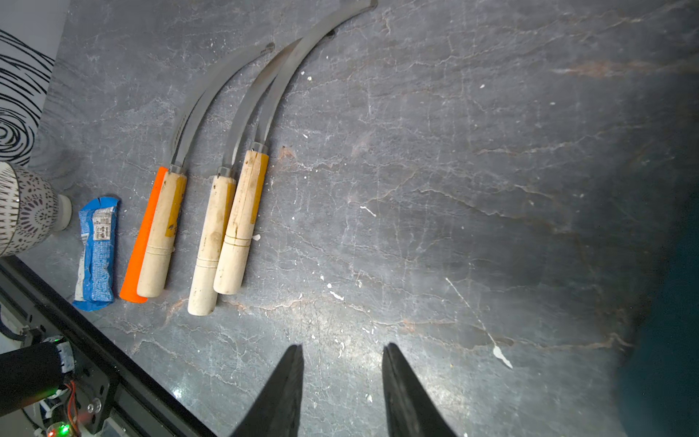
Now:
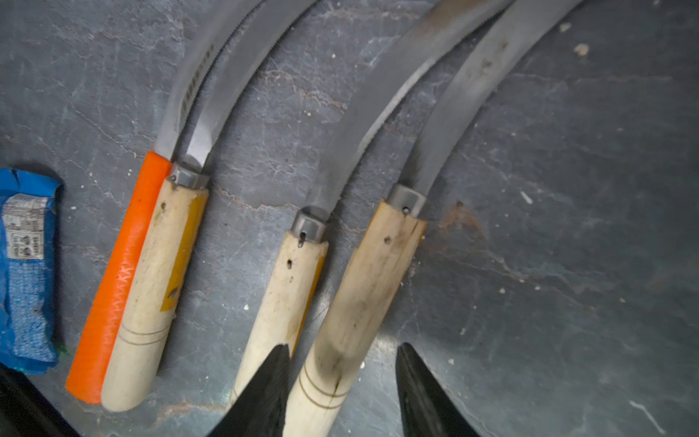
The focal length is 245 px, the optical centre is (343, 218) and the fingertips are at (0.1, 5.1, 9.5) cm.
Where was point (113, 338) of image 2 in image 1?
[143, 255]
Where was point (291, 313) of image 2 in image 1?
[217, 209]
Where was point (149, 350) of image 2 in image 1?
[160, 258]
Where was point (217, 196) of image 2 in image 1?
[191, 179]
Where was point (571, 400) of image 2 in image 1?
[340, 216]
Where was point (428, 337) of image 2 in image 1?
[283, 210]
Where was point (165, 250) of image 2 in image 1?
[166, 202]
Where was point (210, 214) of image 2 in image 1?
[188, 189]
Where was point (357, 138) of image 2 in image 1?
[237, 131]
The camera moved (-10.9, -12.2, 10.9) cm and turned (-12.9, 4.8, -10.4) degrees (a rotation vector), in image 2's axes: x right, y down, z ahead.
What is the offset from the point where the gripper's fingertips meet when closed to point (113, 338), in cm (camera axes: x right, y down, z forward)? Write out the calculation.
Match in image 1: (143, 255)
Lens distortion: small
Without the rotation = (143, 255) rotated by (12.9, -4.8, 10.4) degrees = (106, 159)
Shift in y = 159 - 338 = -179 px
Pixels from centre = 159 - 218 = -59 px
Depth = (focal length * move down - pixels from centre * move ahead) / shift = (245 * (-12.2) - (-59) * 10.9) / (-179) = (-2989 - (-643.1)) / (-179) = -2345.9 / (-179) = 13.1 cm
Right of the camera: about -12.4 cm
Down from the camera: about 6.0 cm
Offset = (right, down, depth) - fingertips = (-12.4, 6.0, 13.1) - (0.1, 5.1, 9.5) = (-12.5, 0.9, 3.6) cm
Is that point where the fingertips would close? no
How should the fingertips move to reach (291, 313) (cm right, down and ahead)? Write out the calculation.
Match in image 1: (217, 209)
Lens distortion: small
Without the rotation = (217, 209) rotated by (12.9, -4.8, 10.4) degrees = (192, 123)
Shift in y = 123 - 313 = -190 px
Pixels from centre = 123 - 218 = -95 px
Depth = (focal length * move down - pixels from centre * move ahead) / shift = (245 * (-12.2) - (-95) * 10.9) / (-190) = (-2989 - (-1035.5)) / (-190) = -1953.5 / (-190) = 10.3 cm
Right of the camera: about -2.2 cm
Down from the camera: about 3.7 cm
Offset = (right, down, depth) - fingertips = (-2.2, 3.7, 10.3) - (0.1, 5.1, 9.5) = (-2.3, -1.4, 0.8) cm
Is that point where the fingertips would close? maybe
